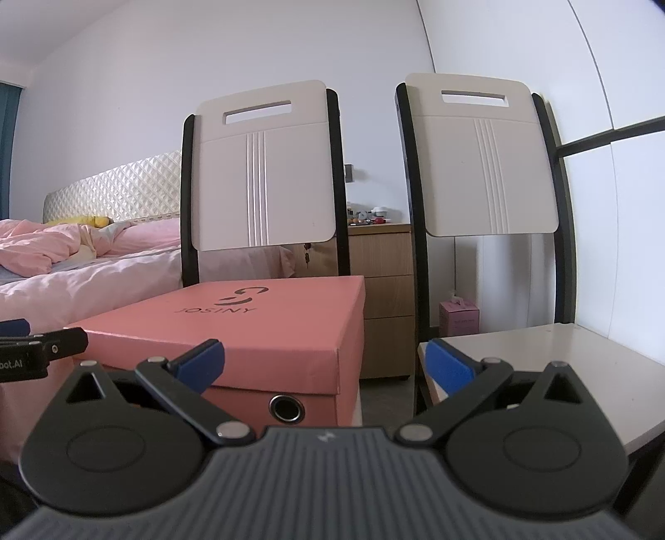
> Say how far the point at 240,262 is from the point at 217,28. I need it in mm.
Roughly 1573 mm.
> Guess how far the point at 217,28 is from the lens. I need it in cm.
Estimated at 137.8 cm.
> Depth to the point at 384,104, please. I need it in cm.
I'd say 135.3 cm.
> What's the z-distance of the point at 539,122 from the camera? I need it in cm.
About 48.4 cm from the camera.
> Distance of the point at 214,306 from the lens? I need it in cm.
It's about 32.2 cm away.
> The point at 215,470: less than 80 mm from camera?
yes
